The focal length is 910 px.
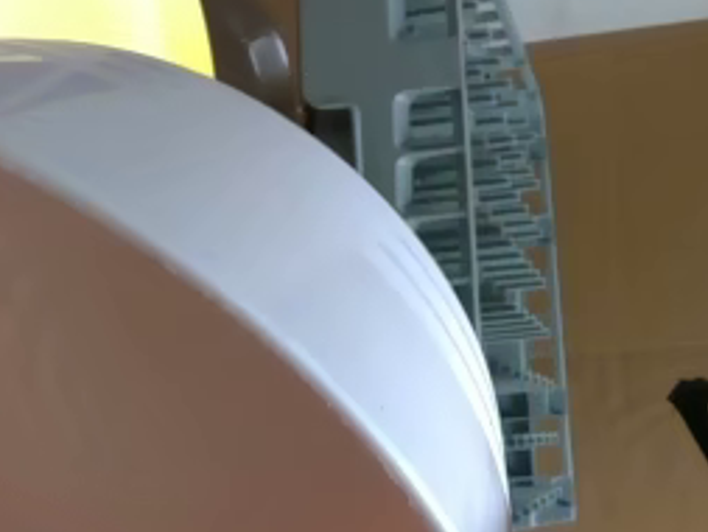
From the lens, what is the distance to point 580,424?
1083 millimetres

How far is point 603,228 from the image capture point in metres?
1.099

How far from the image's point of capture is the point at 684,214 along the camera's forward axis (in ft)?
3.519

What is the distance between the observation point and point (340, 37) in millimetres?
568

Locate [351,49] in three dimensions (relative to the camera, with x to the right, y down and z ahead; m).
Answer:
(0.000, -0.133, 0.564)

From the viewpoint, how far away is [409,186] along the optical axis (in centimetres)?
54.3

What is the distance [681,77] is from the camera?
1090 millimetres

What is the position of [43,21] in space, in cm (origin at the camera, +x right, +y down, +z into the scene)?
(-10.3, -8.3, 32.5)

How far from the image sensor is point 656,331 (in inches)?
42.10

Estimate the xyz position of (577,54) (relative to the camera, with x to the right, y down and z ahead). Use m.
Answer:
(0.286, -0.270, 1.131)

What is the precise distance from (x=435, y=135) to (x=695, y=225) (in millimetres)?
641

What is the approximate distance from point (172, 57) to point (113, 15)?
0.030 m

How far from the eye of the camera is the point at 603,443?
1074mm

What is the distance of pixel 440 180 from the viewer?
53.8 cm
